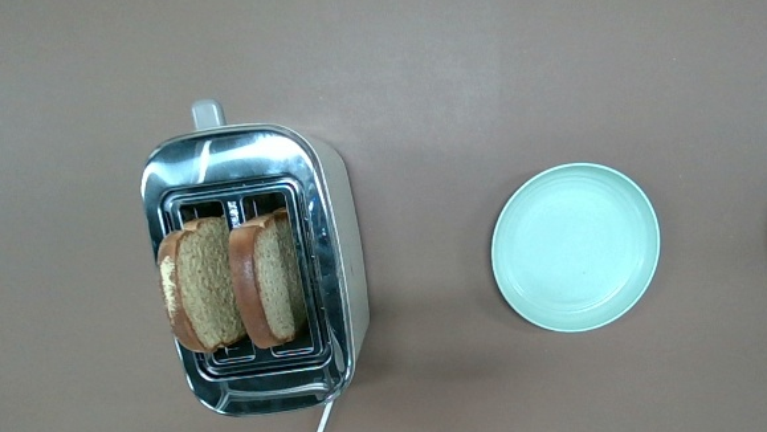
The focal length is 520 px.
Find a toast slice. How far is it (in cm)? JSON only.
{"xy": [195, 278], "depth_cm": 40.4}
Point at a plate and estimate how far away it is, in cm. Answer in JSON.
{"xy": [575, 240], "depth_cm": 61.2}
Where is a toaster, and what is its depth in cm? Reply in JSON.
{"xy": [233, 172], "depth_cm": 41.1}
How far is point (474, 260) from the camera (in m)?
0.619
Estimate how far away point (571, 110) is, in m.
0.582
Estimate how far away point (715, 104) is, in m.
0.584
